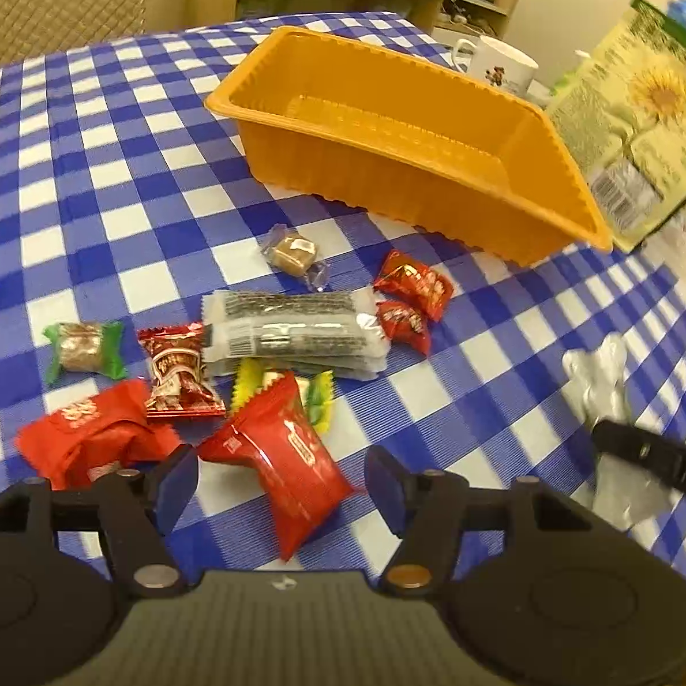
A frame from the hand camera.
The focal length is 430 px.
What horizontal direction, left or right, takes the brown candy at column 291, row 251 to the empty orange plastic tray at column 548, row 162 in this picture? Right.
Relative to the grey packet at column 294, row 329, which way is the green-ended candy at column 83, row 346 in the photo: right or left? Left.
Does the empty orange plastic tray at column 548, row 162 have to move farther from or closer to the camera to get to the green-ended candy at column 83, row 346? Closer.
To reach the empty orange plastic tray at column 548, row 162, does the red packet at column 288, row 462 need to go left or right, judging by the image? Right.
